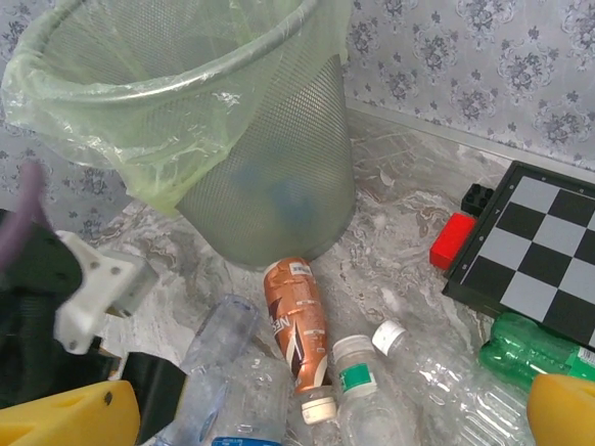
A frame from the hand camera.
> Placing cropped thumbnails of the orange-brown bottle @ 298,322 and the red block @ 452,238 side by side in their original left-to-right order, which would be at the left end, the orange-brown bottle @ 298,322 or the red block @ 452,238?
The orange-brown bottle.
> Which way should the wrist shift in the image, right or left, to go from hovering above the orange-brown bottle @ 298,322 to hovering above the red block @ 452,238?
Right.
> If the black-and-white checkerboard @ 573,257 were dragged vertically to the bottom of the photo, would the bottom-right quarter contain it?
Yes.
